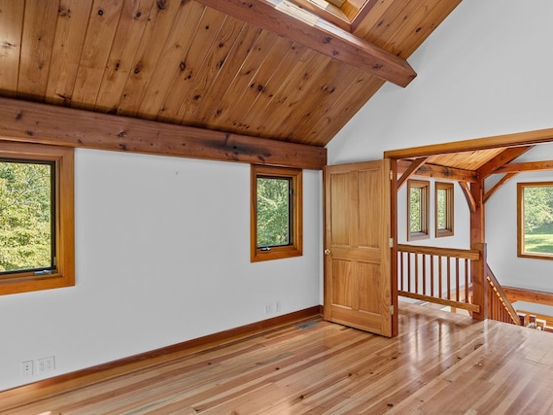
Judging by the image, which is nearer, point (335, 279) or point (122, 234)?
point (122, 234)

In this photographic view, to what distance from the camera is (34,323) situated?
280cm

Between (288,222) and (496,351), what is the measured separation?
2.68m

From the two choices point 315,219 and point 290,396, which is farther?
point 315,219

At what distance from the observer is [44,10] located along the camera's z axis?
2.21m

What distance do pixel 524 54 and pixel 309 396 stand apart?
3457 mm

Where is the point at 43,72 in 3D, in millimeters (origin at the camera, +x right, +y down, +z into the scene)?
(-1668, -965, 2555)

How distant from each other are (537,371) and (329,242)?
2420mm

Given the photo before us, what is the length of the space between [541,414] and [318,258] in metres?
2.86

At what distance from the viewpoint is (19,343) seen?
273 centimetres

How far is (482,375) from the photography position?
315 centimetres

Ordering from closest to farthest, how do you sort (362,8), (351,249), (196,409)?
(196,409) → (362,8) → (351,249)

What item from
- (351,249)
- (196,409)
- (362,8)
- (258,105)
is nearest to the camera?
(196,409)

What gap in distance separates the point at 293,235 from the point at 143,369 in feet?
7.74

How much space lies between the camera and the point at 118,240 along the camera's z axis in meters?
3.22

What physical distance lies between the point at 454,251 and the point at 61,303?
451 centimetres

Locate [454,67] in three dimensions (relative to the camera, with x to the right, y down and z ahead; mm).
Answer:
(1798, -1415, 3643)

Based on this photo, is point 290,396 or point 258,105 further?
point 258,105

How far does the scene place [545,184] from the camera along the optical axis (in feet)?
24.4

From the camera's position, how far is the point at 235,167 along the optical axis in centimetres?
408

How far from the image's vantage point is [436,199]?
294 inches

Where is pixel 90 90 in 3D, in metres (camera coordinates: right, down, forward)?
(-1.47, -0.92, 2.83)

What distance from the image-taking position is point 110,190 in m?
3.17
